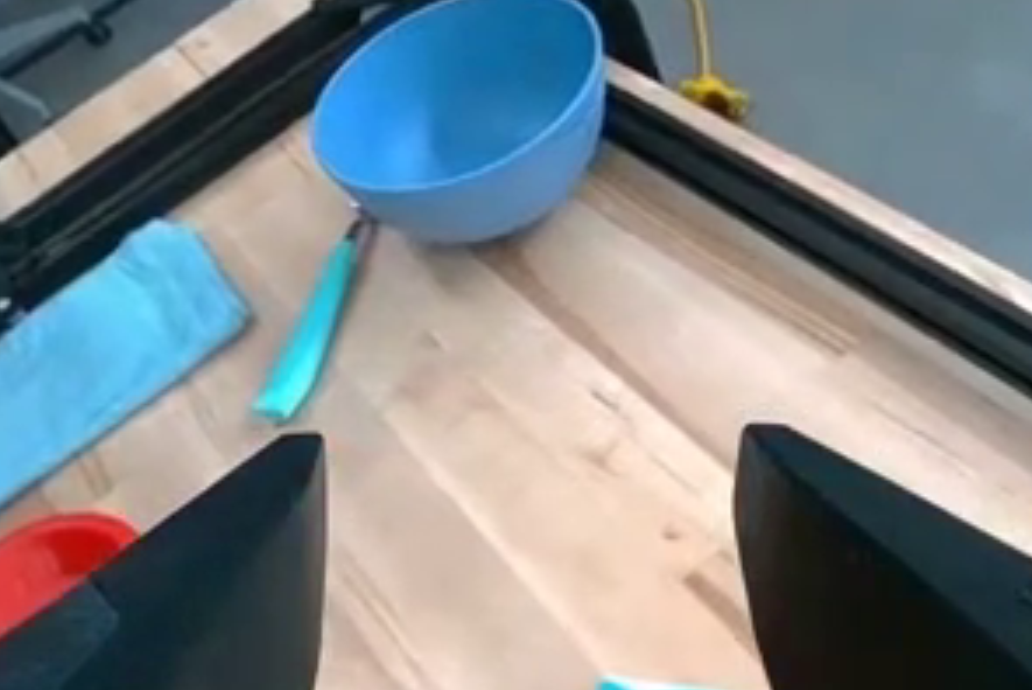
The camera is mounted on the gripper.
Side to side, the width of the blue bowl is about 14.2 cm.
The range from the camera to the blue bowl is 62.4 cm.
